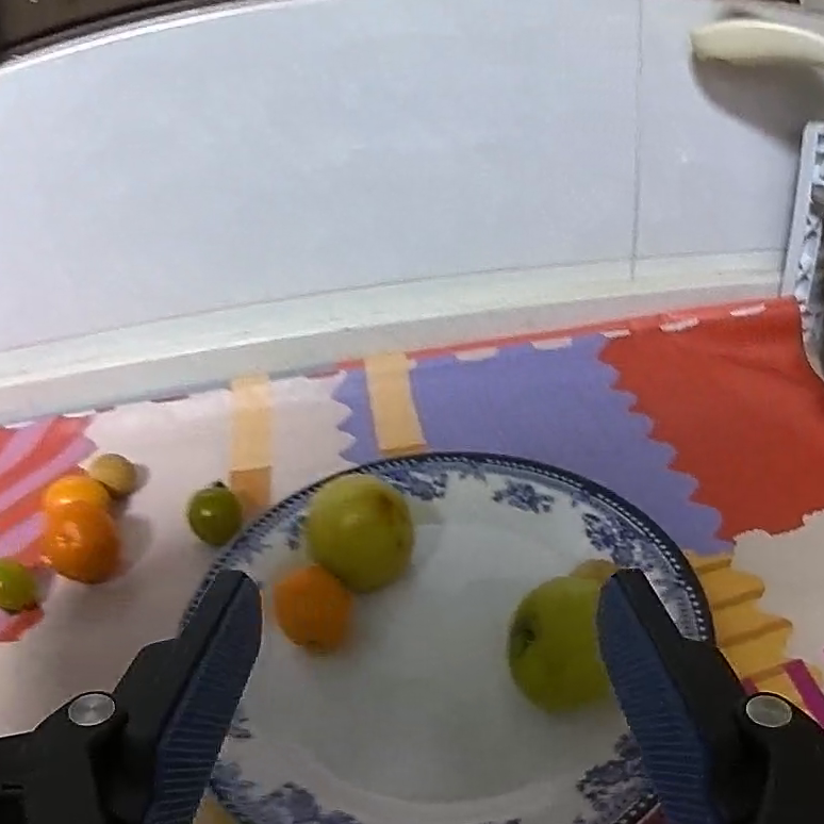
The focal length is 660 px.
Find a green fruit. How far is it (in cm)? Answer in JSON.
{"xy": [357, 523], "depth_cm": 26.5}
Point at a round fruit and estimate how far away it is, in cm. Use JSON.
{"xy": [310, 604], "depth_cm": 24.8}
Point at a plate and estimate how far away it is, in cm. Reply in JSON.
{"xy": [393, 762], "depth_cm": 21.0}
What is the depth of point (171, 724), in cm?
7.4
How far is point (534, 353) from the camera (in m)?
0.419
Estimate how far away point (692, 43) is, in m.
0.332
